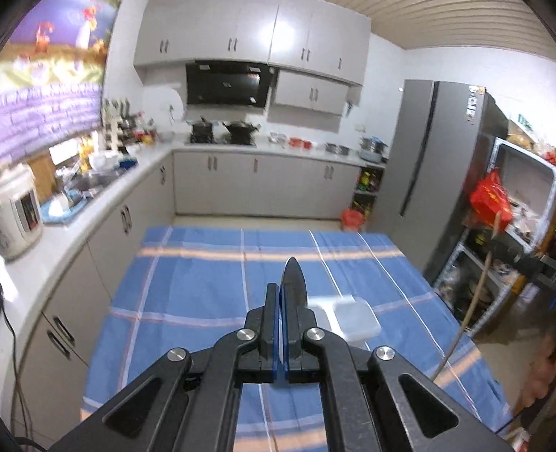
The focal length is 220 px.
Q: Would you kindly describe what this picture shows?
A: A black gripper reaches over a table with a blue checked cloth and a white object on it, in a kitchen with pale cabinets, a long counter and a tall grey fridge.
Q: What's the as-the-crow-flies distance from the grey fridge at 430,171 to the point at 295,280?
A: 177.4 centimetres
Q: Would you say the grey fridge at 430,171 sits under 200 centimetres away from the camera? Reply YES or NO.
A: YES
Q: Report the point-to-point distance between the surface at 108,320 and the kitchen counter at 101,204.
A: 67.5 centimetres
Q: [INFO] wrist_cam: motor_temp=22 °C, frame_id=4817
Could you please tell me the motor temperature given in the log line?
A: The motor temperature in the log line is 22 °C.
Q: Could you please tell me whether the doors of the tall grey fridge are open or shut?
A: They are shut.
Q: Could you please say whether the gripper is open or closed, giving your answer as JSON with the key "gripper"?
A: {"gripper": "closed"}
